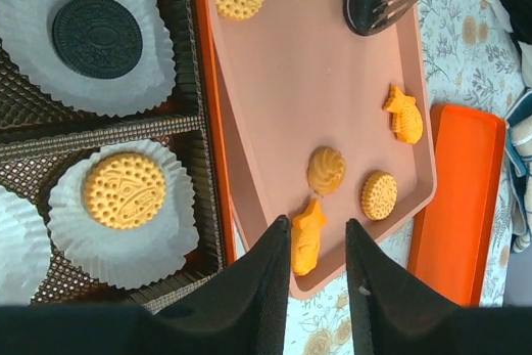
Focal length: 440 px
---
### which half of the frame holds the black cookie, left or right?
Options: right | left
right

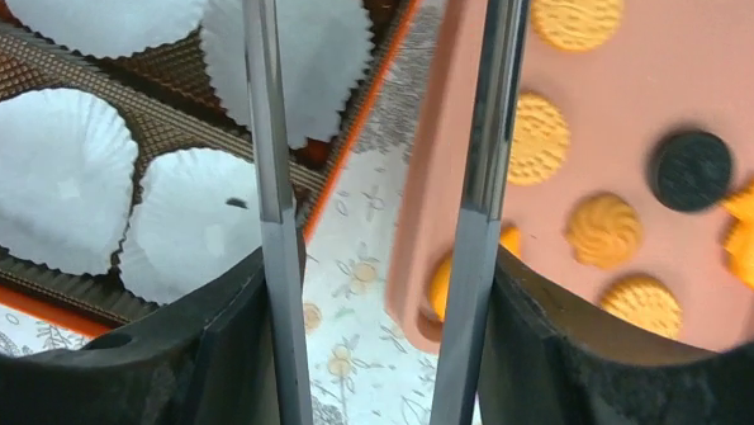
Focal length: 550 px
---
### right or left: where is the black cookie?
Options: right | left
right

